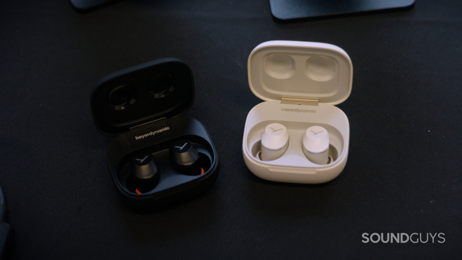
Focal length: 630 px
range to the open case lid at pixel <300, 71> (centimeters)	39.0
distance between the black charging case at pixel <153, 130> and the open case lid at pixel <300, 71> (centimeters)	9.9
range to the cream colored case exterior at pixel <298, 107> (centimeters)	39.9
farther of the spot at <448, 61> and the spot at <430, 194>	spot at <448, 61>
